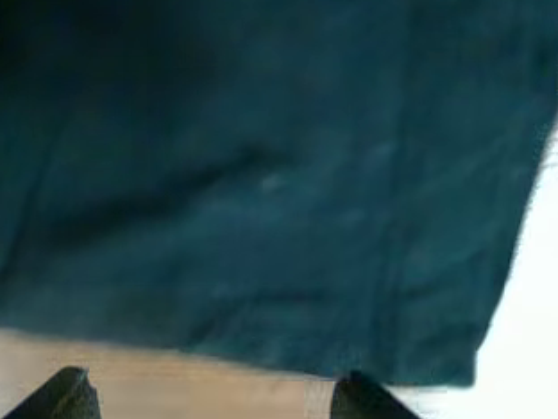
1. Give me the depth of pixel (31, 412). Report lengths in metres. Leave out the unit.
0.072
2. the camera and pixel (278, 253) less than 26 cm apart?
yes
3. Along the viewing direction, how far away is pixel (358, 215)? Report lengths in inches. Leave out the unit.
5.8
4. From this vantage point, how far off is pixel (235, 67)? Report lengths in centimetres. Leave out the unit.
13.2
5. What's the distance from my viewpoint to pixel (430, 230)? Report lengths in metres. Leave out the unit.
0.149
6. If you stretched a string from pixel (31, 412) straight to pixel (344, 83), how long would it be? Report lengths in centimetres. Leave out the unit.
9.4
